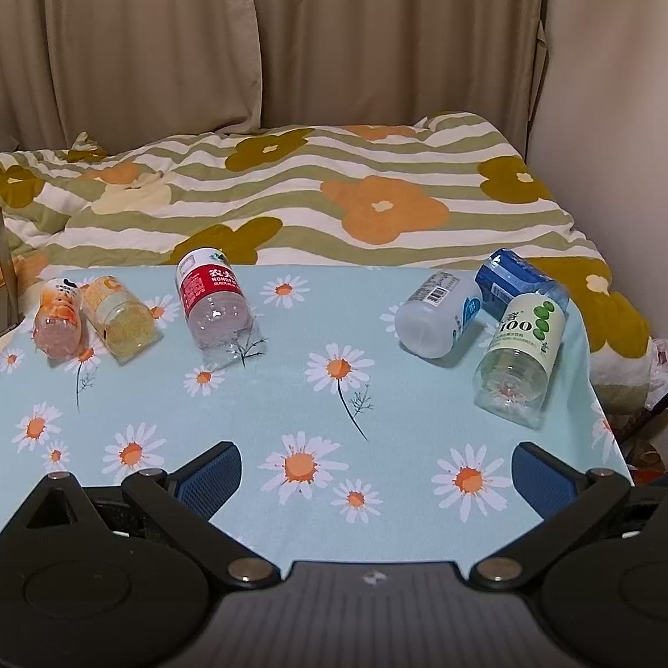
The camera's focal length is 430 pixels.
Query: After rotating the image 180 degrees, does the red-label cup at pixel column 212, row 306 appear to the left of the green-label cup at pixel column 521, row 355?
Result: No.
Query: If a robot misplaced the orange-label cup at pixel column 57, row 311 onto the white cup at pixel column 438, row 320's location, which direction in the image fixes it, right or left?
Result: Left.
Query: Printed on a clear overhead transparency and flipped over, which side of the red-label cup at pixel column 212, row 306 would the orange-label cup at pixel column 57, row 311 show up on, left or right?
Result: Right.
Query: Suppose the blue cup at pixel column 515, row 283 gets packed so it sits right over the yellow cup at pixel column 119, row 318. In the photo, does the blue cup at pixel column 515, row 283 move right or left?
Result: Left.
